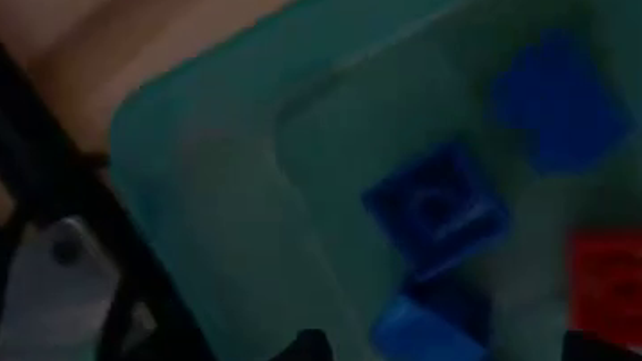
Q1. In the camera's view, shifting the gripper which way, left or right, would narrow the sideways gap to the red block at pixel (630, 267)?
A: left
B: right
A1. B

Q2. Rotate the picture so its right edge becomes the top. Is the red block at pixel (630, 267) now below or above the small blue block at pixel (430, 333)?
A: above
B: below
A2. A

Q3. For someone standing behind the camera and looking the same way, is the small blue block at pixel (430, 333) to their left or right?
A: right
B: left
A3. A

Q4. If fog creeps into the image from the top edge, which of the red block at pixel (630, 267) or the small blue block at pixel (430, 333) is swallowed first?
A: the small blue block
B: the red block
A4. B

